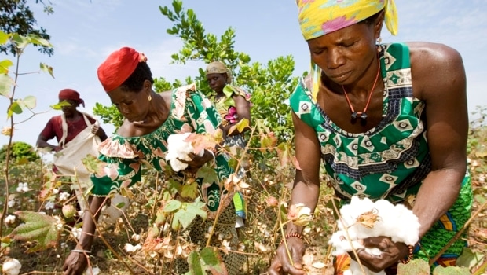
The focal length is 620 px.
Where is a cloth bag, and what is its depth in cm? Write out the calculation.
Location: (79, 170)
Opposite edges: (61, 115), (109, 224)
Size in the image = √((109 - 61)² + (224 - 115)²) = 119 px
Physical size ≈ 87.2 cm
Distance = focal length · physical size / size in the image = 620 · 87.2 / 119 = 454.3 cm
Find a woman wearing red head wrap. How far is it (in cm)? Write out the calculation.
Location: (71, 141)
Opposite edges: (67, 89), (81, 208)
Size in the image = √((81 - 67)² + (208 - 89)²) = 120 px
Physical size ≈ 91.0 cm
Distance = focal length · physical size / size in the image = 620 · 91.0 / 120 = 470.2 cm
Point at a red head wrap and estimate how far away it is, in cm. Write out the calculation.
Location: (119, 67)
Opposite edges: (101, 83), (137, 51)
Size in the image = √((137 - 101)² + (83 - 51)²) = 48 px
Physical size ≈ 22.3 cm
Distance = focal length · physical size / size in the image = 620 · 22.3 / 48 = 288.0 cm
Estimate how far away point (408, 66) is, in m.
2.299
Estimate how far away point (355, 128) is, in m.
2.404
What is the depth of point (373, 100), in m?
2.363
